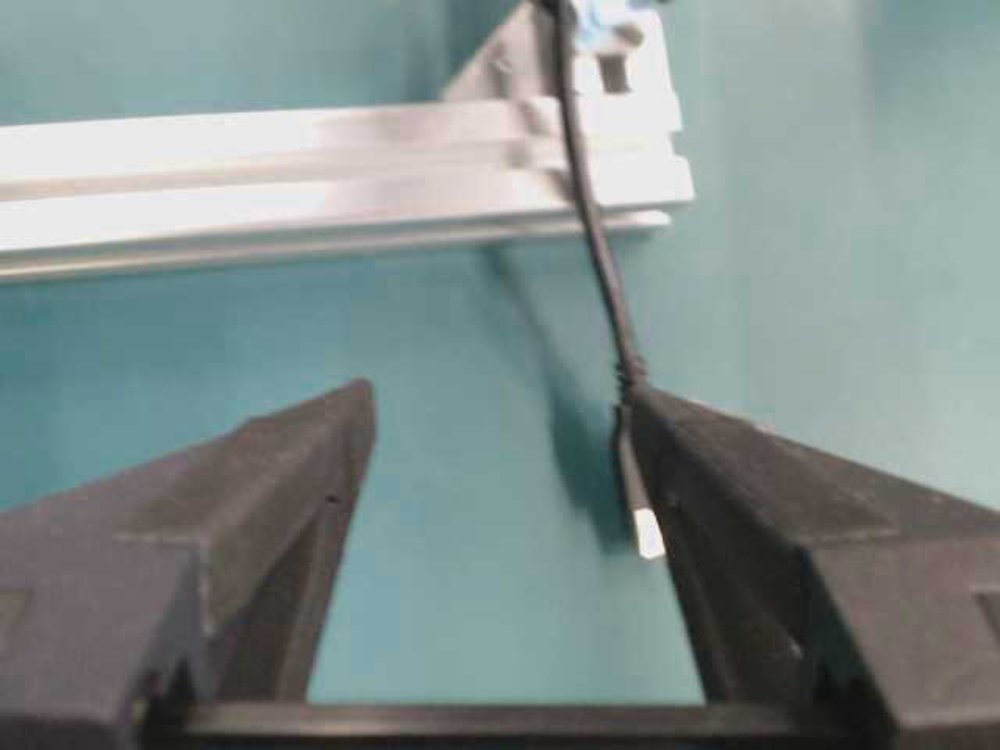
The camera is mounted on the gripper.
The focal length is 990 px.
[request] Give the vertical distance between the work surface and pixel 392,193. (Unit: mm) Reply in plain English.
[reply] Measured up from the work surface, pixel 392,193 is at 28 millimetres.
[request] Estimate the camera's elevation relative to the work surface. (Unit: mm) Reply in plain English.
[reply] The lens's height over the work surface is 264 millimetres.
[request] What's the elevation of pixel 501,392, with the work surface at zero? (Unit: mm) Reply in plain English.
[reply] Relative to the work surface, the height of pixel 501,392 is 0 millimetres.
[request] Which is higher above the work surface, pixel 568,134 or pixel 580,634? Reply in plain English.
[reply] The one that's higher is pixel 568,134.
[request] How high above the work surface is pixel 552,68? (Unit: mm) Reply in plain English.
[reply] Relative to the work surface, the height of pixel 552,68 is 27 millimetres.
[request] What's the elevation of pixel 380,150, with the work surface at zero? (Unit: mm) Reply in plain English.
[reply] Measured up from the work surface, pixel 380,150 is at 28 millimetres.
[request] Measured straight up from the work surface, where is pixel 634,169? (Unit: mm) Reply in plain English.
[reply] Pixel 634,169 is 29 millimetres above the work surface.
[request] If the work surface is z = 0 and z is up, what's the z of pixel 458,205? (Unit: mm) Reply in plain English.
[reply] Measured up from the work surface, pixel 458,205 is at 28 millimetres.
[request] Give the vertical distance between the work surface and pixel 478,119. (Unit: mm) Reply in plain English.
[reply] Relative to the work surface, the height of pixel 478,119 is 29 millimetres.
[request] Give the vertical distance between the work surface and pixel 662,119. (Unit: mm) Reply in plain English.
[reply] Relative to the work surface, the height of pixel 662,119 is 29 millimetres.
